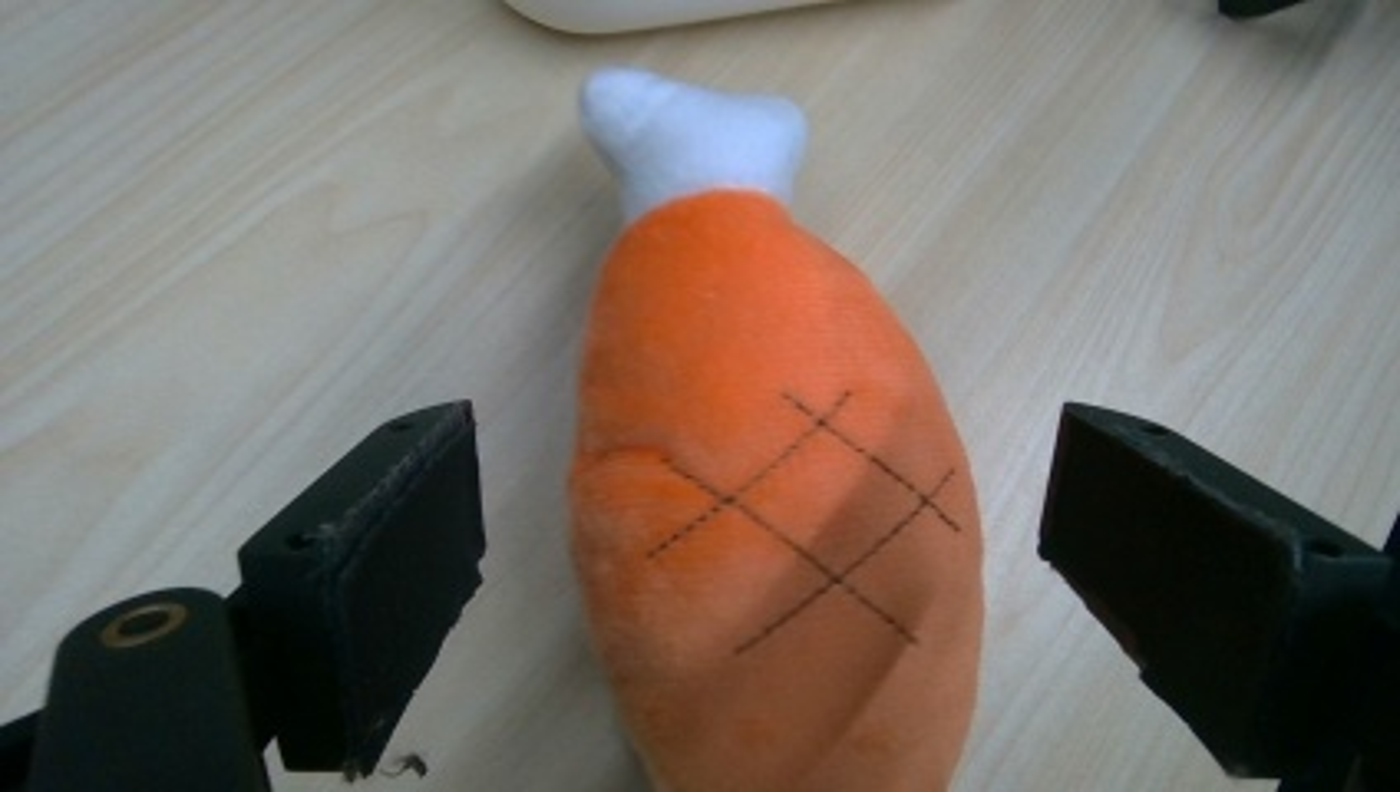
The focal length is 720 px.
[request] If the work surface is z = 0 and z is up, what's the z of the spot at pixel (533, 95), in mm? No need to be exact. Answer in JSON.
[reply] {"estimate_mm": 0}
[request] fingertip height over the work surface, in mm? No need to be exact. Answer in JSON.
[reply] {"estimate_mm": 53}
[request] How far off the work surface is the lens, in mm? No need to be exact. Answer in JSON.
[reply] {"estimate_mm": 163}
